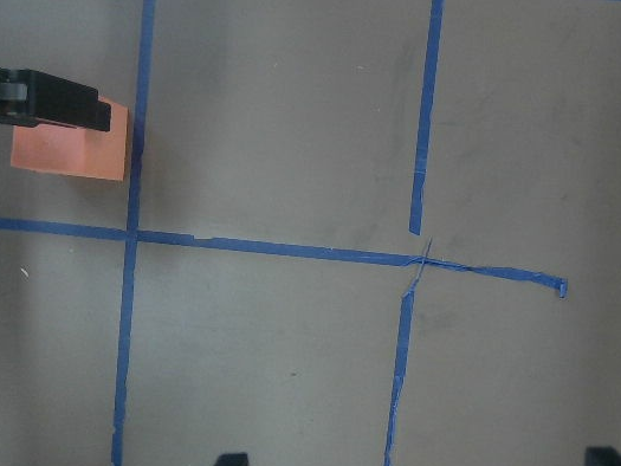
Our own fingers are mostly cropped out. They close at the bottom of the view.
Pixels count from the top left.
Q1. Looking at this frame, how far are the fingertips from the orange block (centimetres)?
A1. 38.8 centimetres

